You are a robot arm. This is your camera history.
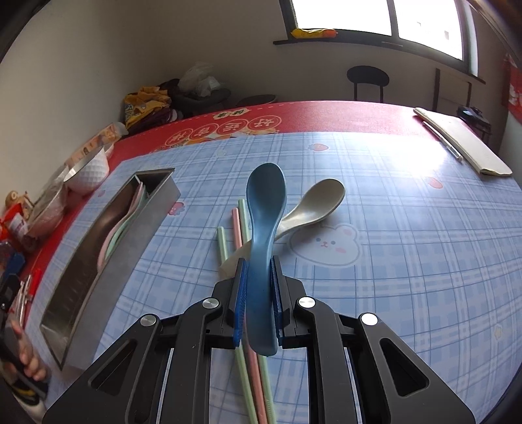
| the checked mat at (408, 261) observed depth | 139 millimetres |
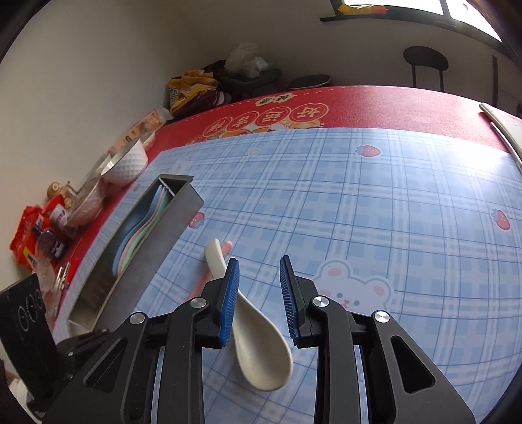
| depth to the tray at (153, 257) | 203 millimetres |
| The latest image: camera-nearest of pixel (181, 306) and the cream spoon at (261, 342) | pixel (181, 306) |
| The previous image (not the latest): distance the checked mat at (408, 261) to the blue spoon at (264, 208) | 136 millimetres |
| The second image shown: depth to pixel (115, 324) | 163 millimetres |
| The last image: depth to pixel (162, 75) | 786 millimetres |
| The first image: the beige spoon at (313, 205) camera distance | 190 millimetres |
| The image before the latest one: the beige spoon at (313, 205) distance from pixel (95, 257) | 287 millimetres |
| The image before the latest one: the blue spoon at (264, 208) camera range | 148 millimetres |
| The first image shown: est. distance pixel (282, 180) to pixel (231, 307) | 109 millimetres |
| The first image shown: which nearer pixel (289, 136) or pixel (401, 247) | pixel (401, 247) |
